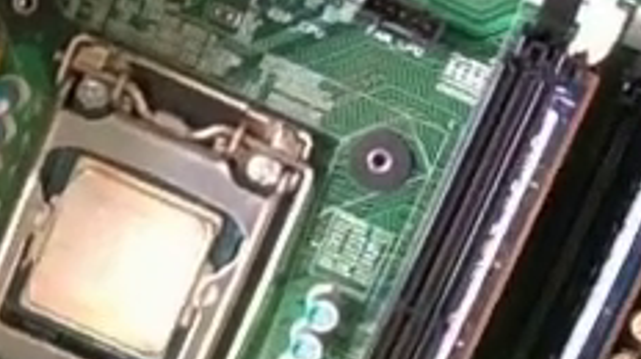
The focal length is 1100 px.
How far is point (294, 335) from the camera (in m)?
0.210
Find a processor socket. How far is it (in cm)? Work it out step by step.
Pixel: (167, 191)
Endpoints: (20, 205), (263, 295)
Size in the image = √((263 - 20)² + (295 - 205)²) = 259 px
Real size ≈ 5.0 cm
Distance from the camera = focal length × real size / size in the image = 1100 × 5.0 / 259 = 21.2 cm
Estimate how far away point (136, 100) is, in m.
0.209
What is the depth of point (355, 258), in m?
0.214
